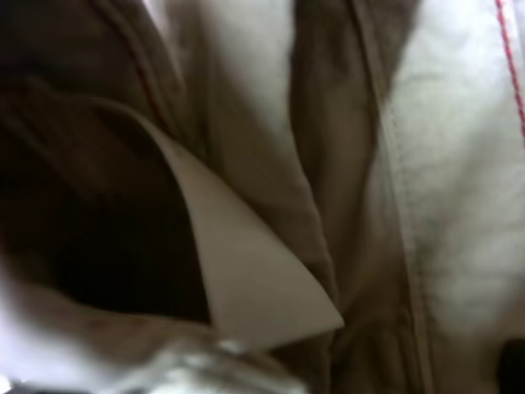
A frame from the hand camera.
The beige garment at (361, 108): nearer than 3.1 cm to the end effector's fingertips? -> No
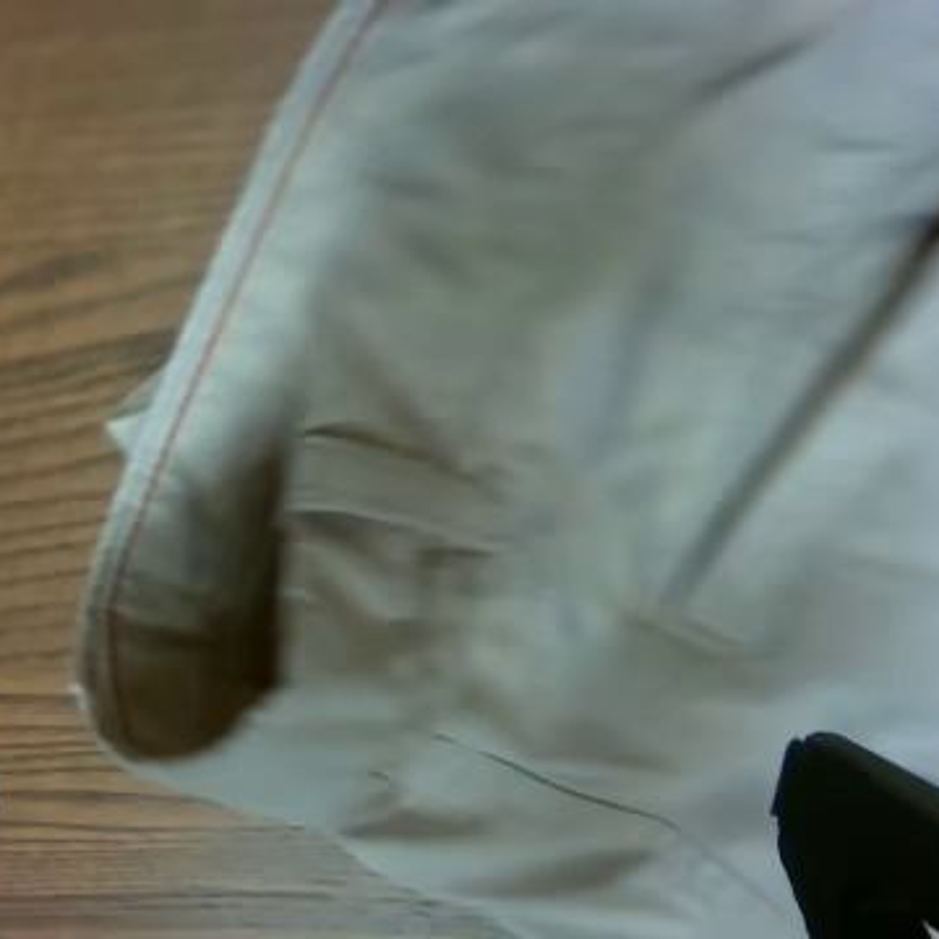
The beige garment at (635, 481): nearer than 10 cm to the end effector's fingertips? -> No
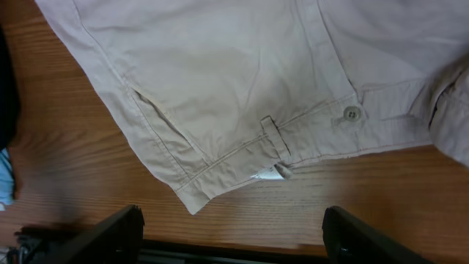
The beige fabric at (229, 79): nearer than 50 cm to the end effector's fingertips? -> Yes
